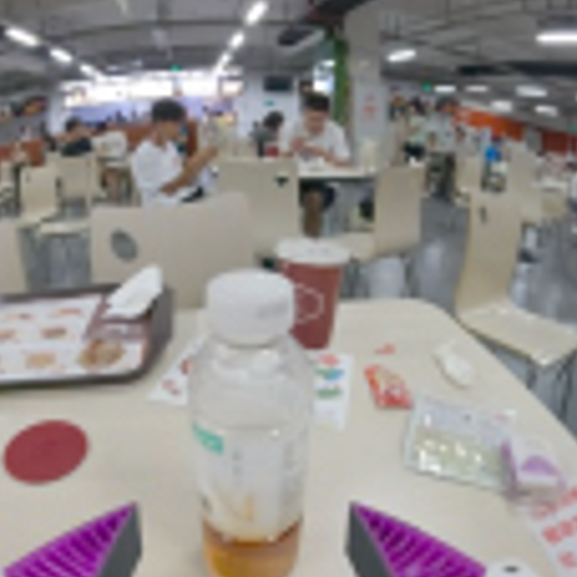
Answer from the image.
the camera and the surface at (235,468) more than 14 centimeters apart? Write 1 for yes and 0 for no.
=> 1
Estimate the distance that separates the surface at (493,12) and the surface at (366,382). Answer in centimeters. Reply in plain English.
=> The distance separating the surface at (493,12) and the surface at (366,382) is roughly 715.5 centimeters.
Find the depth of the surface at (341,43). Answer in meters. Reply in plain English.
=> Along the camera's viewing axis, the surface at (341,43) is 6.553 meters out.
